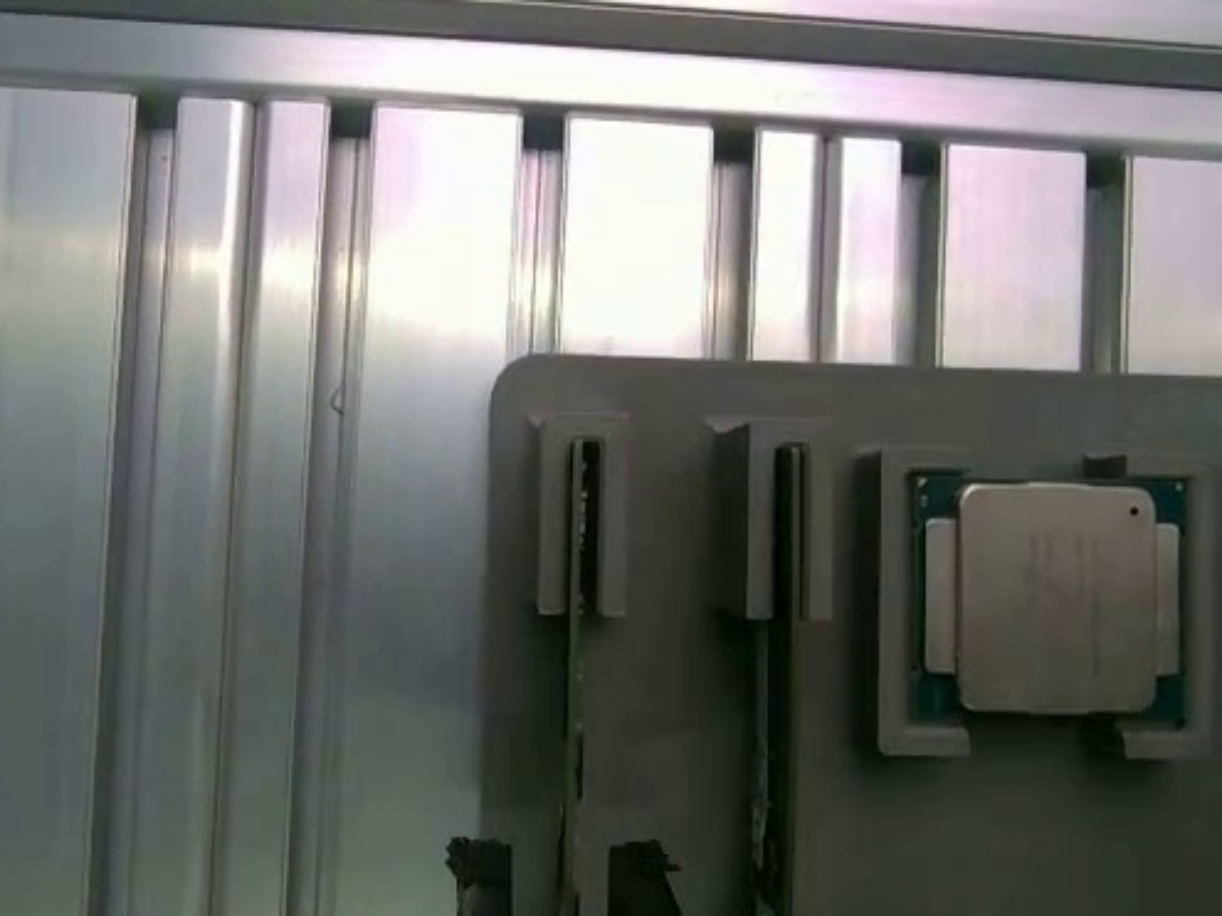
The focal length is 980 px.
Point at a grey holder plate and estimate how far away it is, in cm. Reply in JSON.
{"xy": [1077, 880], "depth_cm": 19.0}
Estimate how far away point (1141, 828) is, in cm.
19.1
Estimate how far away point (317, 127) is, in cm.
19.9
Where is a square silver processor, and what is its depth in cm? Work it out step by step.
Position in the image: (1055, 574)
Edges: (1057, 485), (1057, 712)
Apparent size = 712 - 485 = 227 px
Actual size ≈ 4.2 cm
Distance from the camera = focal length · actual size / apparent size = 980 · 4.2 / 227 = 18.1 cm
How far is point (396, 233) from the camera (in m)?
0.198
